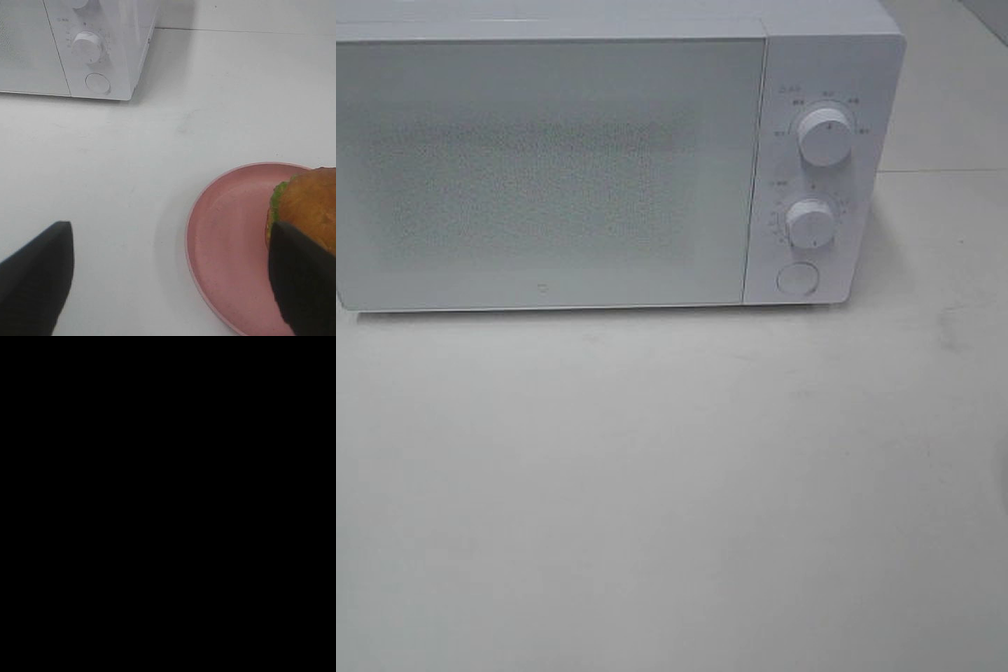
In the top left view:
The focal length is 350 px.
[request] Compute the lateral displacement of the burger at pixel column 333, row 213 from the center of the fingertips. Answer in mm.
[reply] The lateral shift required before the jaws line up with the burger at pixel column 333, row 213 is 135 mm right.
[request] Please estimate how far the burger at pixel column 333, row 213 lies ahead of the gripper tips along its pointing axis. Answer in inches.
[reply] To be level with the burger at pixel column 333, row 213, the gripper must still advance 5.9 in.
